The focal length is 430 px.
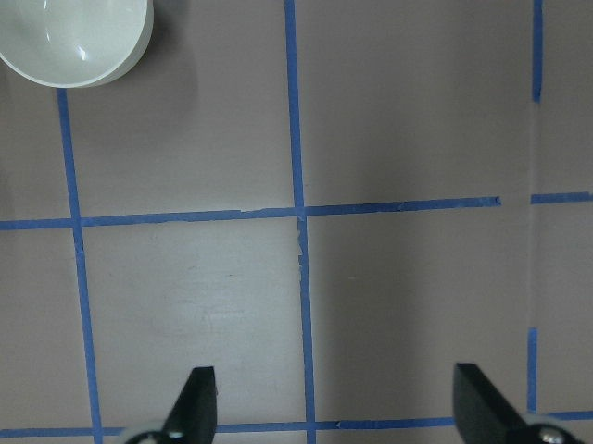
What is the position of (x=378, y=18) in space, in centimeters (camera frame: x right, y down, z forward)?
(7.9, -20.6, 42.8)

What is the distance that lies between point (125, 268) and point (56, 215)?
9.3cm

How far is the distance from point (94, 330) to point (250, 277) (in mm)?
183

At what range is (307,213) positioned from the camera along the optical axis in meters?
0.452

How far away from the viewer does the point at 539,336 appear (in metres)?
0.458

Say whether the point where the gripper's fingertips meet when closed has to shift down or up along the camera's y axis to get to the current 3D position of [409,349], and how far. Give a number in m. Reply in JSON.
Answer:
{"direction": "down", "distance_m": 0.078}

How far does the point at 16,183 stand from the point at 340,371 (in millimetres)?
404

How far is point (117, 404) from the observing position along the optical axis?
18.98 inches

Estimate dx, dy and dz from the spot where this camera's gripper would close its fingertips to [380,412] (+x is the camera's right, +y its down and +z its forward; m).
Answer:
(0.077, 0.151, 0.313)

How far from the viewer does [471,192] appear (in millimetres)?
443

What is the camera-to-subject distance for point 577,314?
45.4 cm

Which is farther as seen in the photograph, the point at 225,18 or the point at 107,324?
the point at 107,324

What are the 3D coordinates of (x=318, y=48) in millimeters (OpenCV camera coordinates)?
(19, -177, 433)

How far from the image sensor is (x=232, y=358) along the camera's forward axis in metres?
0.473

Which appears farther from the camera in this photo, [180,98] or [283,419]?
[283,419]

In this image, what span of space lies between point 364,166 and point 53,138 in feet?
1.078

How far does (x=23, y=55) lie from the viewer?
0.399m

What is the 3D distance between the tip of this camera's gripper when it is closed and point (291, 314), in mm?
308

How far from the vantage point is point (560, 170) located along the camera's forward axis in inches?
17.22

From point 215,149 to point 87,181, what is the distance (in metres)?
0.141

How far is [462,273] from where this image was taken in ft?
1.487

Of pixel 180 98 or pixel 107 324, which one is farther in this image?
pixel 107 324

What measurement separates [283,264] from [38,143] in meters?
0.289

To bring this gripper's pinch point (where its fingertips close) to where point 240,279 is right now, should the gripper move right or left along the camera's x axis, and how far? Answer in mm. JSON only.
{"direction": "left", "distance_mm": 75}

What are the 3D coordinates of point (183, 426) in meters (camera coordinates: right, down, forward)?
(-0.030, 0.053, 0.112)
